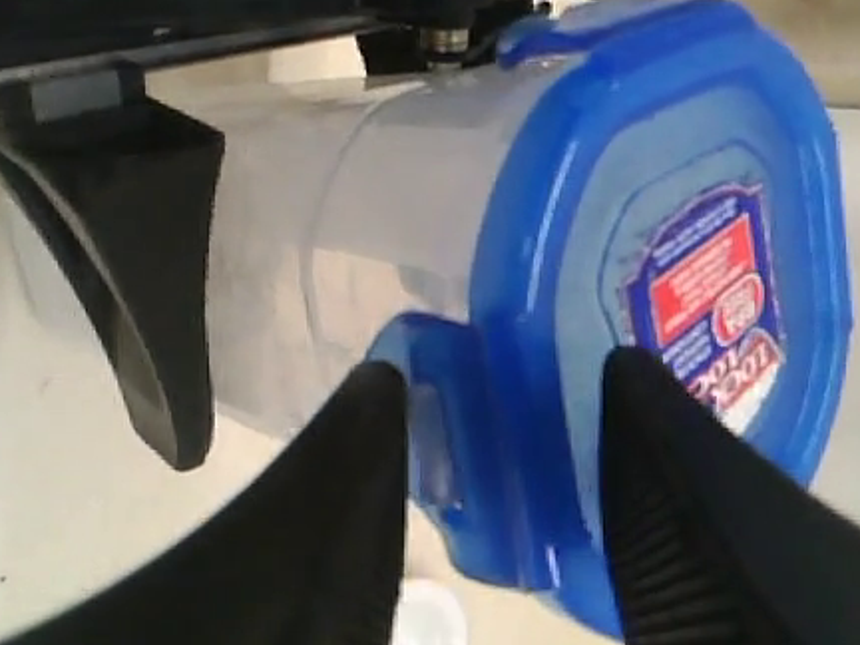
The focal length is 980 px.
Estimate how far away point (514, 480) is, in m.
0.11
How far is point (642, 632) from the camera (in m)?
0.10
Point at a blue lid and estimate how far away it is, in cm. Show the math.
Position in the image: (626, 152)
Opposite edges: (519, 586), (756, 24)
Apparent size = sqrt((756 - 519)^2 + (586 - 24)^2) = 610 px
Actual size ≈ 8.1 cm
Distance from the camera = focal length * actual size / apparent size = 980 * 8.1 / 610 = 13.0 cm
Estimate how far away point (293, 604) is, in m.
0.06
